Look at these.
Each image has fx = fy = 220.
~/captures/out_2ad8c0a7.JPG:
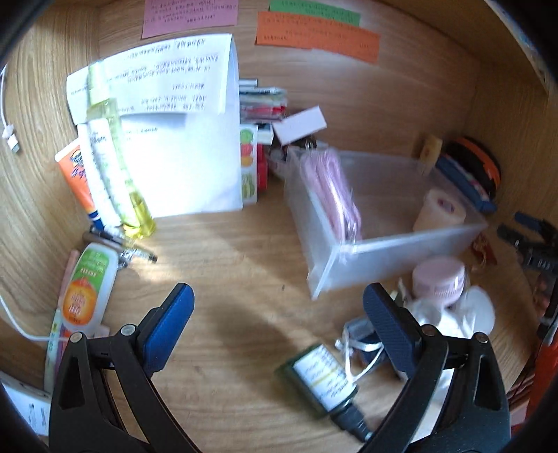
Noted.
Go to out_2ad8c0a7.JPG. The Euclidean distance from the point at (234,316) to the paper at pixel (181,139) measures 19.1 cm.
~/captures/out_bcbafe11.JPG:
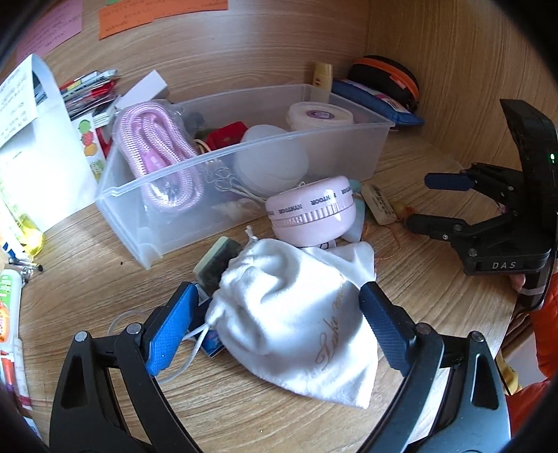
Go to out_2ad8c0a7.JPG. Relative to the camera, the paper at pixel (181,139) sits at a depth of 20.6 cm.
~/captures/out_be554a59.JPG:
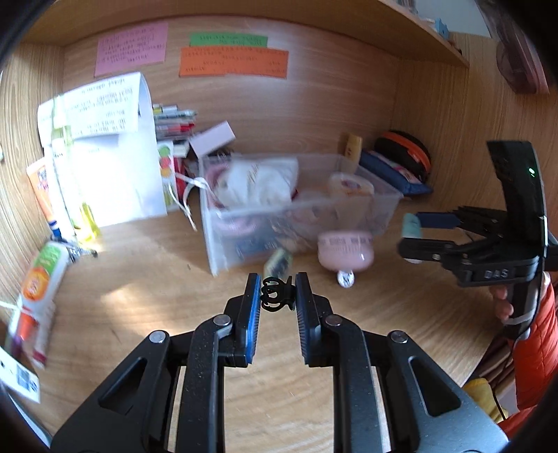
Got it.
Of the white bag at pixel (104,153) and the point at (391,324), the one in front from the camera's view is the point at (391,324).
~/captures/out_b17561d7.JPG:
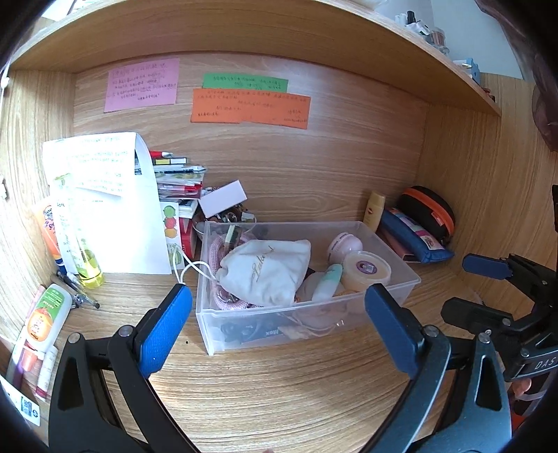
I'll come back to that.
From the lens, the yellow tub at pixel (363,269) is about 25.1 cm away.
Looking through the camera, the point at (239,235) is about 26.4 cm away.
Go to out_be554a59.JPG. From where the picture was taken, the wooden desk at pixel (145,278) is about 20.2 cm away.
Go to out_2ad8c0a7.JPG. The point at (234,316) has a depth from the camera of 18.2 cm.
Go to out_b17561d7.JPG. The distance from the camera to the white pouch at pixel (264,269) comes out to 19.9 cm.
